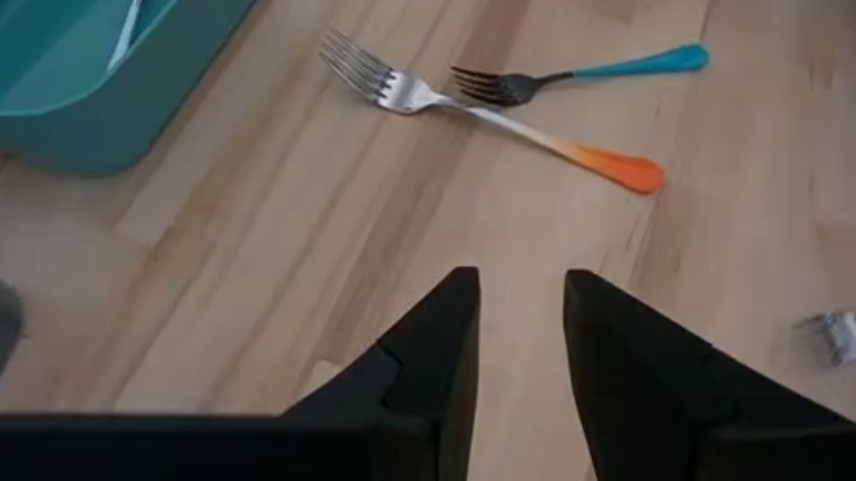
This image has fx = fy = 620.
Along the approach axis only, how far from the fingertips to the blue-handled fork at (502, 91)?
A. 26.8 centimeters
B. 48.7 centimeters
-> A.
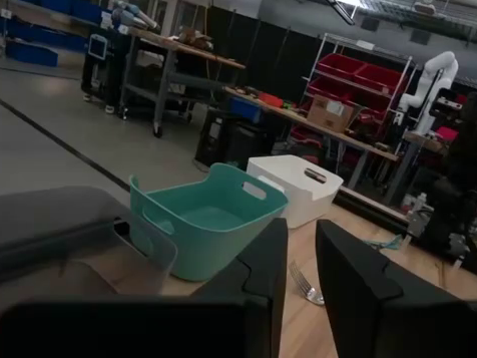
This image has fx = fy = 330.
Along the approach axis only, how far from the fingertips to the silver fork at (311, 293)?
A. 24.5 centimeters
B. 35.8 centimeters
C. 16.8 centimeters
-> A.
